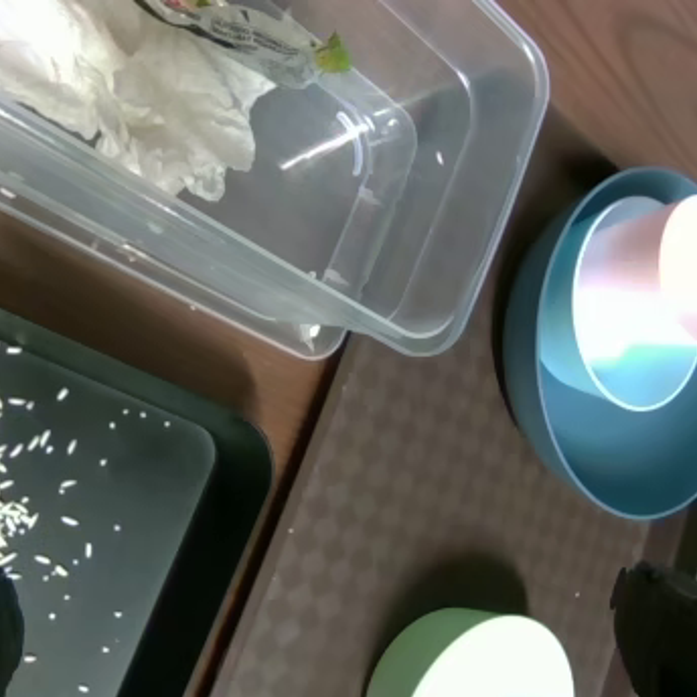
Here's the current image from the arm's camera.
If the white tissue were pushed farther away from the gripper in the camera view, which side of the gripper would it end up on, right or left?
A) left
B) right
Answer: A
Setting something down next to the pink cup but not between the white tissue and the pink cup, which side of the pink cup should it go, right or left?
A) left
B) right
Answer: B
If a pan meant to centre the mint-green bowl at (473, 669) went the wrong way, which edge of the view would the mint-green bowl at (473, 669) drift toward, right or left?
A) right
B) left
Answer: A
